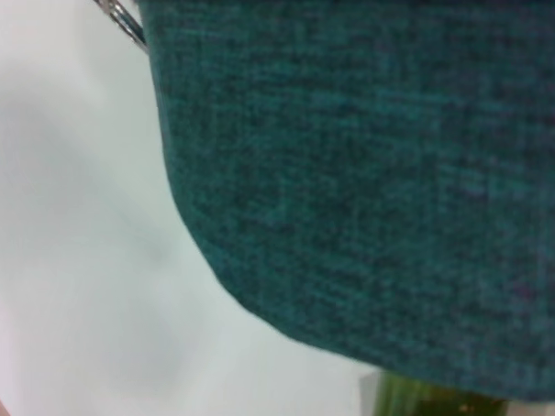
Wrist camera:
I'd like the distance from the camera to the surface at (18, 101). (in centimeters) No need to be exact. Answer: 31
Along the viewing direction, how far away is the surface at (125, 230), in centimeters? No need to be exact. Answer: 30
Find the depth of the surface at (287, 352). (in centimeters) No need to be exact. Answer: 27
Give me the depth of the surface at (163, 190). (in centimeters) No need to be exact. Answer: 29
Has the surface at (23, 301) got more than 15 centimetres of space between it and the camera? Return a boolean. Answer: true
